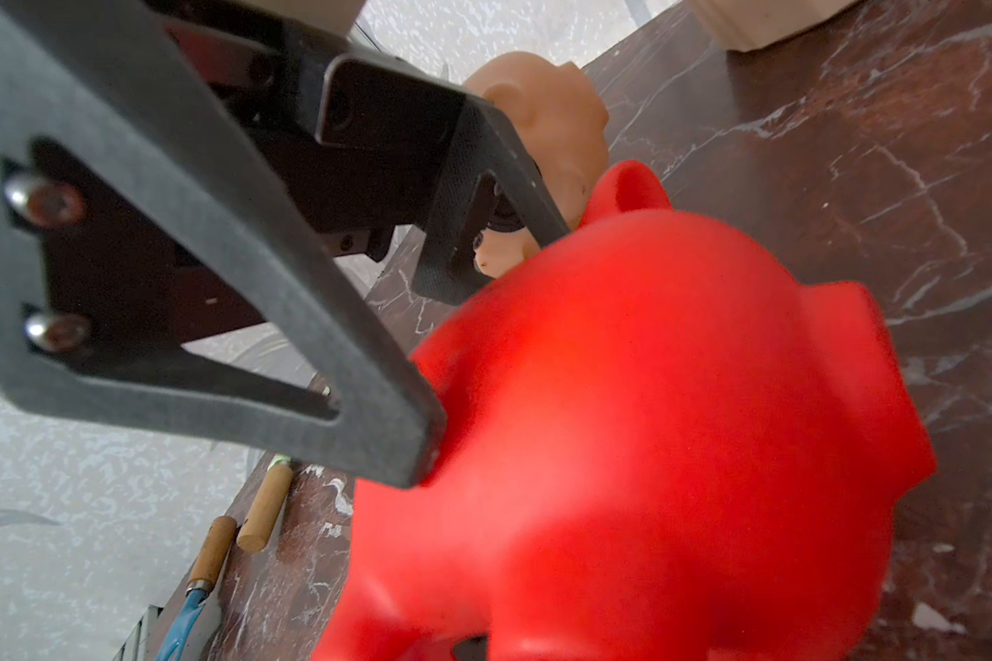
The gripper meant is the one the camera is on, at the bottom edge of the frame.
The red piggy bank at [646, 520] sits 1.7 inches from the gripper's fingertips.
